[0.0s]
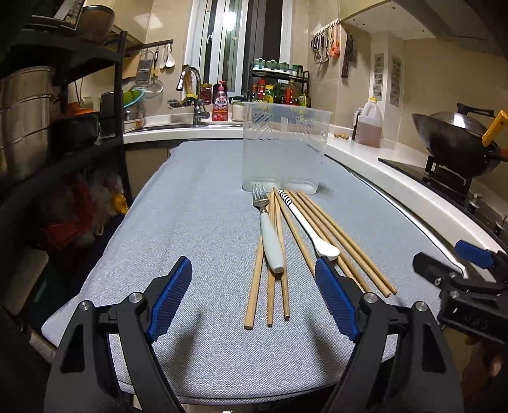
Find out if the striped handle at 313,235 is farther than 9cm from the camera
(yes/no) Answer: yes
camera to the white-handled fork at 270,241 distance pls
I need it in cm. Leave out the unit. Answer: 19.7
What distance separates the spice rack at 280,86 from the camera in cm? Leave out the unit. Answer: 113.3
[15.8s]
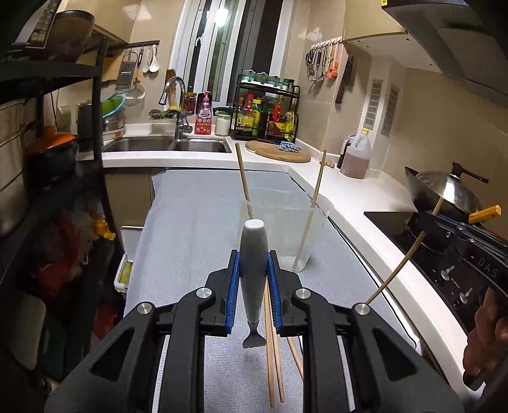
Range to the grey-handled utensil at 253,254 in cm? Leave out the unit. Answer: 10.3
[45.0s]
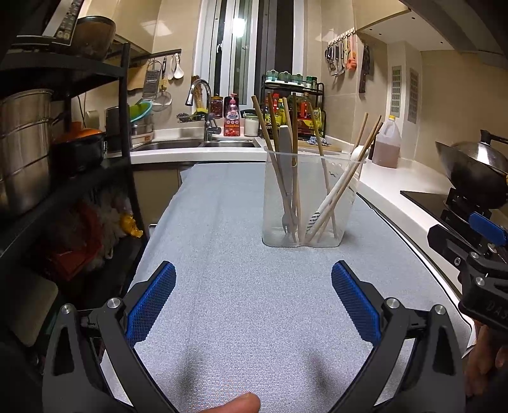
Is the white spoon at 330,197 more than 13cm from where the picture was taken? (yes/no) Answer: yes
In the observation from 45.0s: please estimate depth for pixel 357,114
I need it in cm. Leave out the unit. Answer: 79.6
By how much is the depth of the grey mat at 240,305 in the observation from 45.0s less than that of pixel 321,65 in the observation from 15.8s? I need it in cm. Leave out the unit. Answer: 63.7
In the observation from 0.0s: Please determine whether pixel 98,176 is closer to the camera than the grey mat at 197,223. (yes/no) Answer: no
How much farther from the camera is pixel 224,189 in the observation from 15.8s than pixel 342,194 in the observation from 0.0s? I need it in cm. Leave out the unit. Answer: 27.0
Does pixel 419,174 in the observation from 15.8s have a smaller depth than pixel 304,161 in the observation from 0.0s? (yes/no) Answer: no
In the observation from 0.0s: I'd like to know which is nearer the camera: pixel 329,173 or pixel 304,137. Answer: pixel 304,137
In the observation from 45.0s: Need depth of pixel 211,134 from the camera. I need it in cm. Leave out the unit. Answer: 117.3
